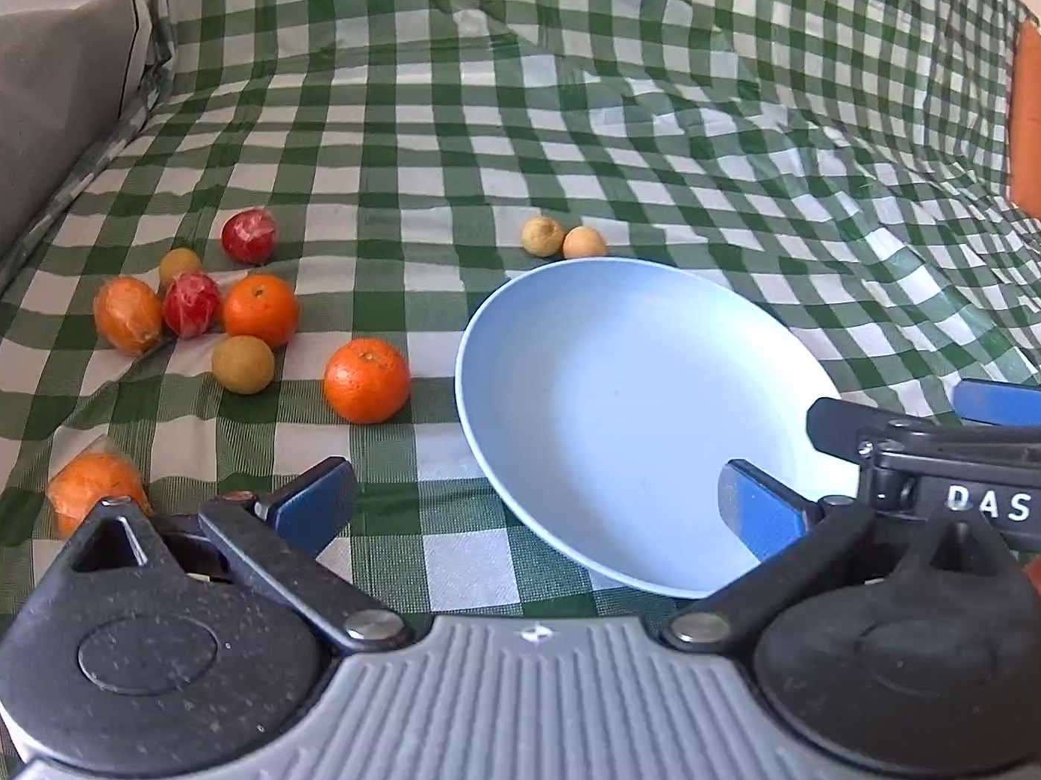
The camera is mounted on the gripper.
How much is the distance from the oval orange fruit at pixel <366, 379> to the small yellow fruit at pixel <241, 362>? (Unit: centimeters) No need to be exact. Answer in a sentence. The actual distance between the oval orange fruit at pixel <366, 379> and the small yellow fruit at pixel <241, 362> is close to 6 centimeters.
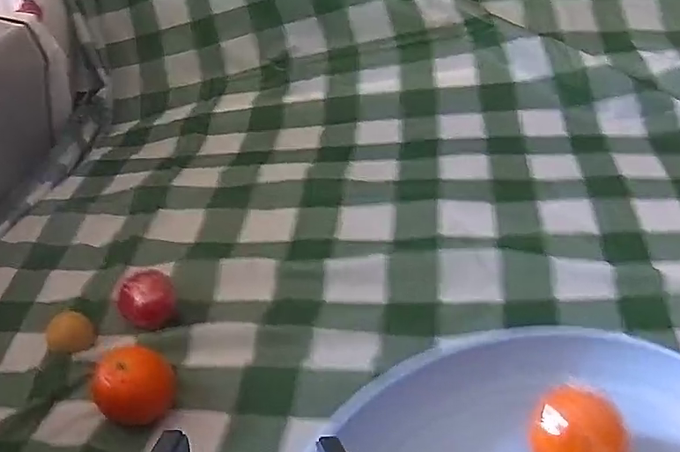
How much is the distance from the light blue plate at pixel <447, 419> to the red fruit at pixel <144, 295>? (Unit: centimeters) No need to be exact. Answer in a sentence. The actual distance between the light blue plate at pixel <447, 419> and the red fruit at pixel <144, 295> is close to 17 centimeters.
